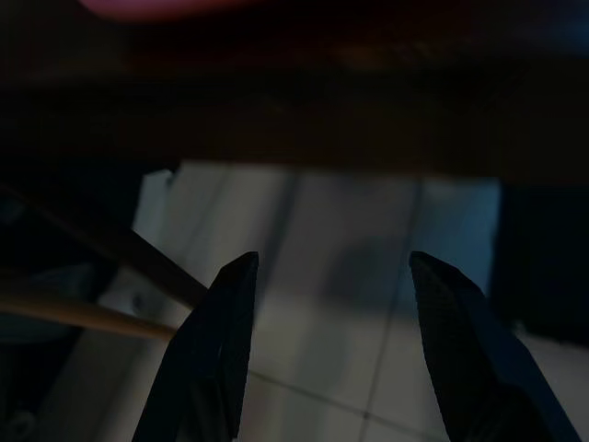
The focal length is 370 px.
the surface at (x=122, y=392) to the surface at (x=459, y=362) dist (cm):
94.9
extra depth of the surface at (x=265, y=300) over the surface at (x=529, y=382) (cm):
77.9
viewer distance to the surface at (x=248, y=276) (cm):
9.0
